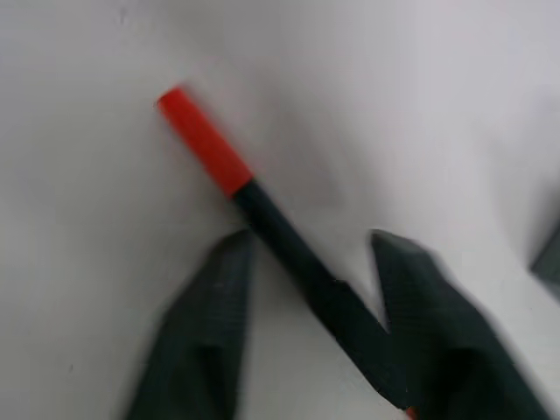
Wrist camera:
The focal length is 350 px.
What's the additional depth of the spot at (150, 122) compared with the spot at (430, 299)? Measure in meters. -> 0.023 metres.
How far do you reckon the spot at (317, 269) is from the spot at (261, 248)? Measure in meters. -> 0.018 metres.
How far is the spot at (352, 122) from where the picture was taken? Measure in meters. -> 0.108 metres.
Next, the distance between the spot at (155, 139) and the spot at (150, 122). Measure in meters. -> 0.005 metres.
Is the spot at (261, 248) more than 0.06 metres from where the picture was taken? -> Yes.
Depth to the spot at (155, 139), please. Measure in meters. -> 0.093 metres.
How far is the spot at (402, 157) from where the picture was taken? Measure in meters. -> 0.112 metres.
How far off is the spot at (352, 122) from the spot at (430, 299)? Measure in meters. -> 0.060 metres.
